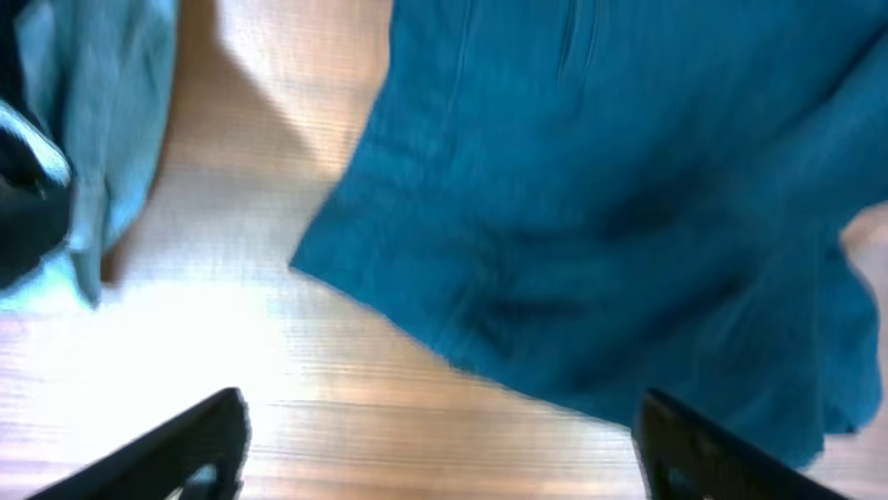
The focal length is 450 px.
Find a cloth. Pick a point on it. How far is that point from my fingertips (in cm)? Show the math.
Where the fingertips would meet: at (440, 410), depth ≈ 9.5 cm
Cloth: at (618, 165), depth ≈ 28.4 cm
Ahead = object depth - fingertip depth = 28.4 - 9.5 = 18.9 cm
Right of the fingertips ≈ 11.0 cm
Down from the fingertips ≈ -8.7 cm
Distance = √(ahead² + right² + down²) = √(18.9² + 11.0² + (-8.7)²) = 23.5 cm
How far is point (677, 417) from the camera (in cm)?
7.9
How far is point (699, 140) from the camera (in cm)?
28.5
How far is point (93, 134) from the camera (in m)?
0.202
